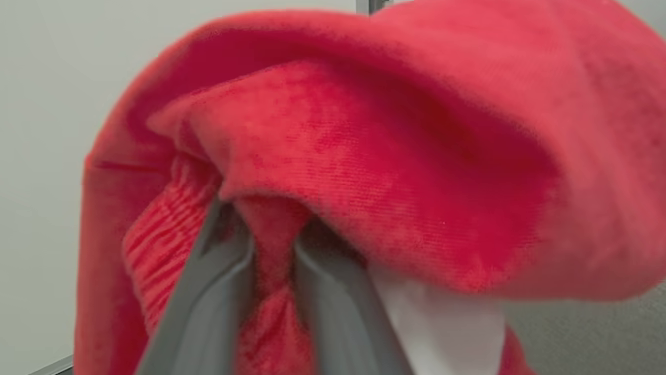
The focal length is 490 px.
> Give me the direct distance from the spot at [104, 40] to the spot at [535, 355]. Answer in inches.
Close to 22.9 inches.
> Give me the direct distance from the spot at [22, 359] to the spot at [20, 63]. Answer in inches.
Close to 15.7 inches.
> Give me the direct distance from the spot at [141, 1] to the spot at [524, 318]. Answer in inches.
Close to 21.5 inches.
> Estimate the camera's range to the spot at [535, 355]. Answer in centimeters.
It's 52.9 centimeters away.
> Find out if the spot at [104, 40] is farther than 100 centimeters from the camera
no
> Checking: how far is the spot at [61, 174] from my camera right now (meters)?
About 0.569 meters.
